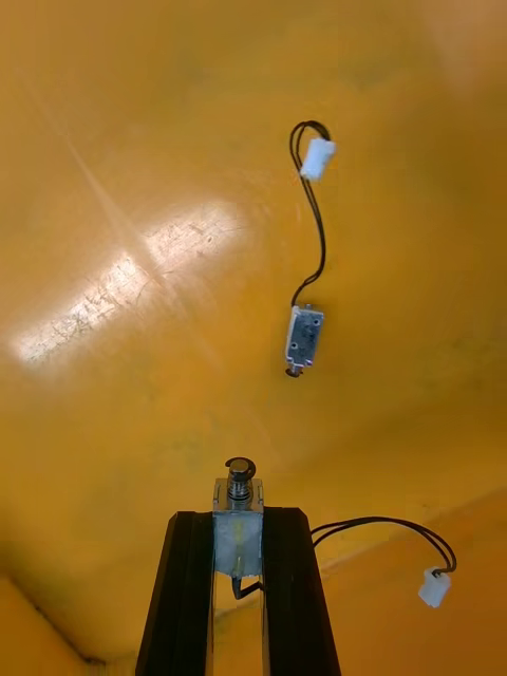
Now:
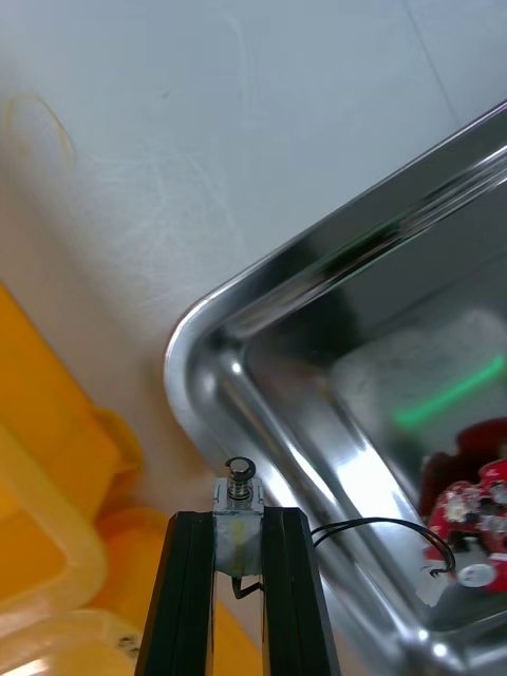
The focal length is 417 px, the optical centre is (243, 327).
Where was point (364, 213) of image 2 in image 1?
out of view
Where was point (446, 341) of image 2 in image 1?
out of view
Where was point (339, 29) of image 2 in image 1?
out of view
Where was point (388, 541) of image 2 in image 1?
out of view
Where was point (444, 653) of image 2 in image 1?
out of view
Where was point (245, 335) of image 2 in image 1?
out of view
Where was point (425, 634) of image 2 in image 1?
out of view
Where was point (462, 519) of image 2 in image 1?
out of view
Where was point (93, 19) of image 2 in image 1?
out of view
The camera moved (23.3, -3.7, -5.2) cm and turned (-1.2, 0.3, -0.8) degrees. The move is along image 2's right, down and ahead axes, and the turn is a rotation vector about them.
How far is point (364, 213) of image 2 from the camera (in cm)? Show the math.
In image 1: out of view, so can't triangulate
Depth ≈ 13.9 cm
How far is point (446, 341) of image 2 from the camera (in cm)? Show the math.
In image 1: out of view, so can't triangulate
Depth ≈ 18.1 cm
